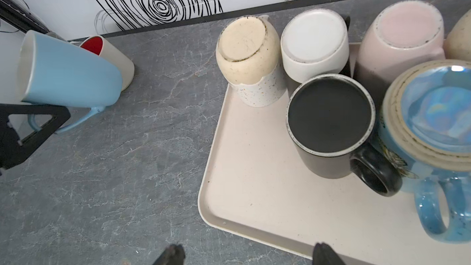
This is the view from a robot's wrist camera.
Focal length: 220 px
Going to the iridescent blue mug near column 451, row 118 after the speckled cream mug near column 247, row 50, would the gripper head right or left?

Right.

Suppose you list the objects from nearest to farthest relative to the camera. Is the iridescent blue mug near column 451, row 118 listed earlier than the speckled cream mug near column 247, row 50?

Yes.

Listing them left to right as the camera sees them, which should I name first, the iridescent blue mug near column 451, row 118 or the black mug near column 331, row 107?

The black mug.

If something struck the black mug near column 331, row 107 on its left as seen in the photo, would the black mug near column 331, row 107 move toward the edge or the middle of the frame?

The edge.

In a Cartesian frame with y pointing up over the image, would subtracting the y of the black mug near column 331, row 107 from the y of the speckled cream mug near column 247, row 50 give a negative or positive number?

Positive.

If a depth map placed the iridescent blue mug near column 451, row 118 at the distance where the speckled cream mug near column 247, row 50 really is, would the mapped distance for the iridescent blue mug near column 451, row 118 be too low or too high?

Too high.

